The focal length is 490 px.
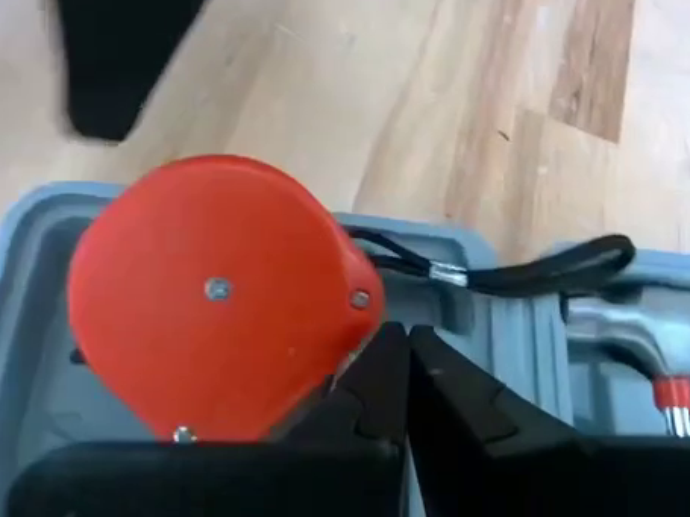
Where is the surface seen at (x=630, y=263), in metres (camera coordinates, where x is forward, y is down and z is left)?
(0.134, 0.001, -0.080)

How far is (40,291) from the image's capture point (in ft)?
0.408

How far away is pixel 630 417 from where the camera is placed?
0.432ft

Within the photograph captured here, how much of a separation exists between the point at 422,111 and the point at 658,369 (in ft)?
0.366

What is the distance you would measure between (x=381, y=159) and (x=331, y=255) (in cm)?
7.5

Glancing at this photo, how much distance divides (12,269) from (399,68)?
136 millimetres

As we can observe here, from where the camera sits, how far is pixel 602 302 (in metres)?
0.139

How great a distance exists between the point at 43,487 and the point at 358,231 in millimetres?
105

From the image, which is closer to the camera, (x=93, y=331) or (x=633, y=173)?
(x=93, y=331)

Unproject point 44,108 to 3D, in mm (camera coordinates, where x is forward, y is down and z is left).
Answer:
(154, -46, 92)

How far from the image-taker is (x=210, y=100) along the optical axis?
16.3 centimetres

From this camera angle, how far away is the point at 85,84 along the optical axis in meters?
0.106

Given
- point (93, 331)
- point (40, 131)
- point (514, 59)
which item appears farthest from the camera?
point (514, 59)

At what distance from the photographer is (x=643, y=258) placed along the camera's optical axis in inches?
5.72

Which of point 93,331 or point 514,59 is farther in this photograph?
point 514,59

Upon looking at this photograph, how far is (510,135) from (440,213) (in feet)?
0.144

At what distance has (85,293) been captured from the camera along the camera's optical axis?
0.317 ft

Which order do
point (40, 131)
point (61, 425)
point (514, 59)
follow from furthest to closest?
1. point (514, 59)
2. point (40, 131)
3. point (61, 425)

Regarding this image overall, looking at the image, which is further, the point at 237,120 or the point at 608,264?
the point at 237,120

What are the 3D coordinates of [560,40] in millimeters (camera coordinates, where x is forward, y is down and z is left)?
(197, -89, -88)

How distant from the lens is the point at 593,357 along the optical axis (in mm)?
141

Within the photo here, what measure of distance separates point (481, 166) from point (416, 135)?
0.083ft

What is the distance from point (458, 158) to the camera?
17.1cm
